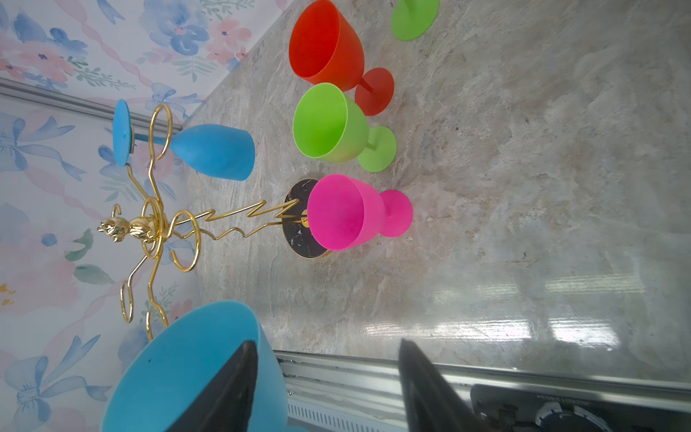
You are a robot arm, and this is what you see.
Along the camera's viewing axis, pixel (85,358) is 608 mm out.
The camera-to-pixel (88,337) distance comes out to 619 mm.
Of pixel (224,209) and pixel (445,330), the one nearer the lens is pixel (445,330).
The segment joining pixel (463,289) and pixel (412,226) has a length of 111 mm.
